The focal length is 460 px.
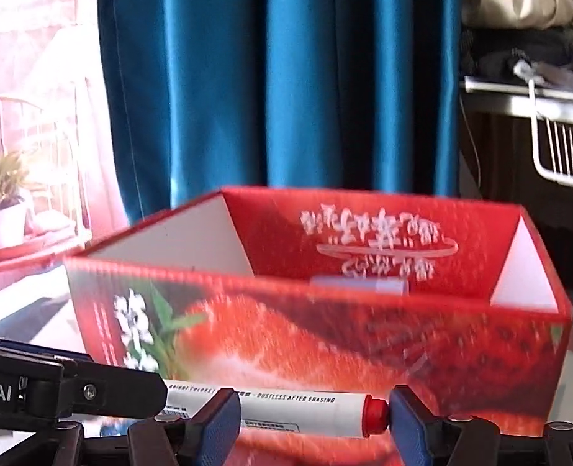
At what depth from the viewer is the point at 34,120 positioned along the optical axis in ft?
2.947

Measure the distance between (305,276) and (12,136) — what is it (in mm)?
787

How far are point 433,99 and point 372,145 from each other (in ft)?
0.335

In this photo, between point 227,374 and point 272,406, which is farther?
point 227,374

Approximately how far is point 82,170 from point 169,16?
0.573 metres

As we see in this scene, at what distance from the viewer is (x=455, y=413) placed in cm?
20.9

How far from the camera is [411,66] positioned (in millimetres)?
527

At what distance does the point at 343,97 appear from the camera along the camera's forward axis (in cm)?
58.1

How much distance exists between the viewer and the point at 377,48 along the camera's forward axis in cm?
54.3

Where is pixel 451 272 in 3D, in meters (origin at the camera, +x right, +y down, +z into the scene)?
(0.152, 0.035, 0.412)

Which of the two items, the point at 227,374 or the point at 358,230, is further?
the point at 358,230

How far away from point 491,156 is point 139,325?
79.5cm

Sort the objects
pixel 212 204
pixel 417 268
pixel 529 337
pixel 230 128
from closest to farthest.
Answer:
pixel 529 337 < pixel 417 268 < pixel 212 204 < pixel 230 128

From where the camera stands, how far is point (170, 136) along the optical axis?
62.6 centimetres

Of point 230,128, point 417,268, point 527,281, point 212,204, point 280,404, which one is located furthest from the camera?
point 230,128

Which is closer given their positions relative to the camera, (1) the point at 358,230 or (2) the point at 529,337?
(2) the point at 529,337

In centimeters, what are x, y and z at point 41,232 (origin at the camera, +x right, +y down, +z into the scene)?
(-55.9, -1.6, 95.6)

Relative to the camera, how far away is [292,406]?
0.140 meters

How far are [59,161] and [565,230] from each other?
1.087 m

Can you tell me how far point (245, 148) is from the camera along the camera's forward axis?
617 mm

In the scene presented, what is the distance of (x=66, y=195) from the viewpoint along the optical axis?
978 millimetres

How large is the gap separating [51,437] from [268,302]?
160 mm

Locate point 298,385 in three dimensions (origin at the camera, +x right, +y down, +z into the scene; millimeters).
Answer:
(6, 81, 239)
